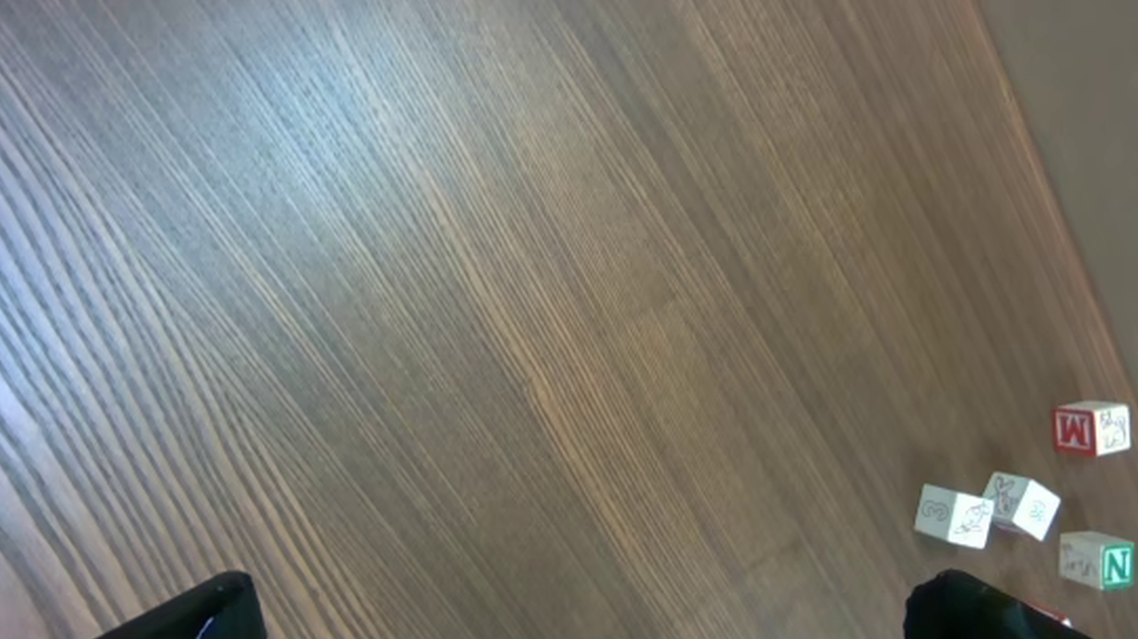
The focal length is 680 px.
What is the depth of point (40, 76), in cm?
29.6
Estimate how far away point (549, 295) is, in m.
0.363
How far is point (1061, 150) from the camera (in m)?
0.450
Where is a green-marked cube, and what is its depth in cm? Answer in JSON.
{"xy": [1097, 555], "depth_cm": 44.8}
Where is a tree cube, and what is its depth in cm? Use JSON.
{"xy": [954, 520], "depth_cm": 40.9}
